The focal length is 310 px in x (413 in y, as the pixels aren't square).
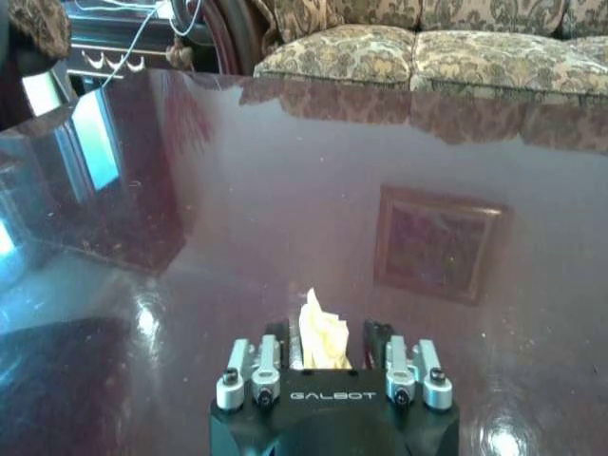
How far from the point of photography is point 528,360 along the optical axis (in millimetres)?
216

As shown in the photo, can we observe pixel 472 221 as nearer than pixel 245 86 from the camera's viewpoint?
Yes

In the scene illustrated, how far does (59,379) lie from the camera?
211mm

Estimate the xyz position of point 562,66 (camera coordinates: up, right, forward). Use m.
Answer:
(0.347, 0.714, 0.857)

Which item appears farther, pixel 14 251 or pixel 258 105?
pixel 258 105

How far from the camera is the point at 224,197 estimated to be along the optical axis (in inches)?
14.39

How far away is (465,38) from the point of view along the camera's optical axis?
1146 millimetres

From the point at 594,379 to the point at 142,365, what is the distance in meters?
0.309

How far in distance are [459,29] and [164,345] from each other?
151.8cm

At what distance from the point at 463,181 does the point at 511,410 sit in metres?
0.237

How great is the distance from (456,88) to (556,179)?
1.900ft

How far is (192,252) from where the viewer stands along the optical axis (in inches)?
11.78

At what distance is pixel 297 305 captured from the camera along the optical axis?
0.831ft

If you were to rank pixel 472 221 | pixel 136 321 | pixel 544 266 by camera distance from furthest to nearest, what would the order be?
pixel 472 221 → pixel 544 266 → pixel 136 321

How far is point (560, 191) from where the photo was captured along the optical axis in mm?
362

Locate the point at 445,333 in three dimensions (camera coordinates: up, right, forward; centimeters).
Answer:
(-5.7, 10.4, 23.2)

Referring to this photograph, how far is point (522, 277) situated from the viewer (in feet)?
0.883

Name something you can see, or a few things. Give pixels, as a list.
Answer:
- pale yellowish paper wad [320,340]
